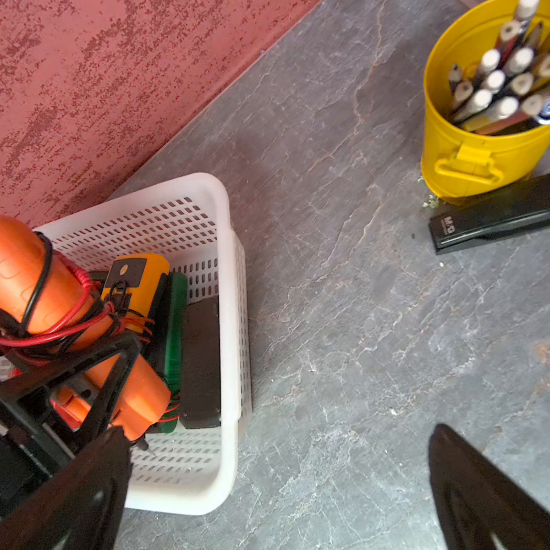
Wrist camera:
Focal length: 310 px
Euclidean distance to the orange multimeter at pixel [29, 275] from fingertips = 6.4 inches
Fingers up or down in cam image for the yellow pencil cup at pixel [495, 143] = Up
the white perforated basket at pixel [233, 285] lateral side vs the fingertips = Left
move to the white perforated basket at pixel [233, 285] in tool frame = 1.4 inches to the left / 1.4 inches down / 6.2 inches forward
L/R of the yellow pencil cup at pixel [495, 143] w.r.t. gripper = Right
